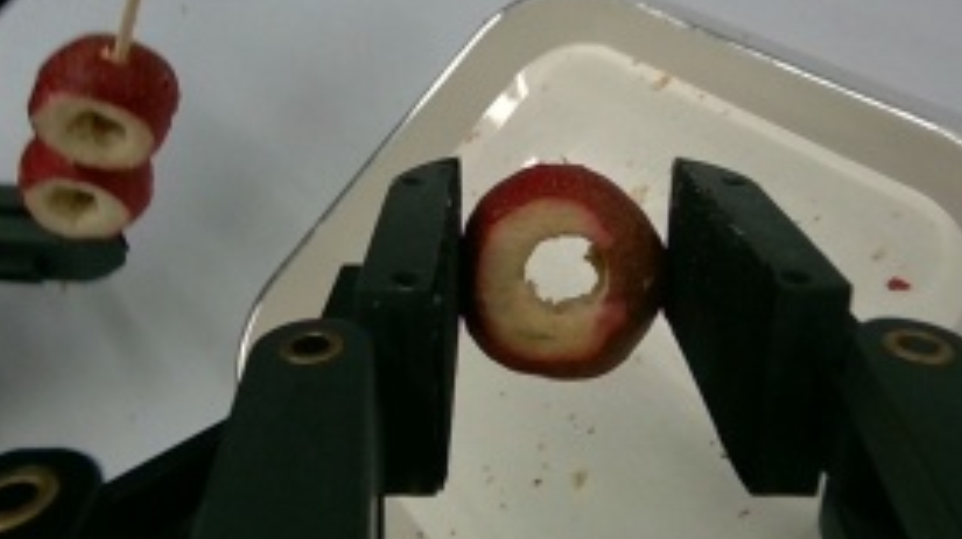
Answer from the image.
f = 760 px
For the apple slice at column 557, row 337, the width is two centimetres.
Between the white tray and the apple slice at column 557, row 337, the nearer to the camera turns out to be the apple slice.
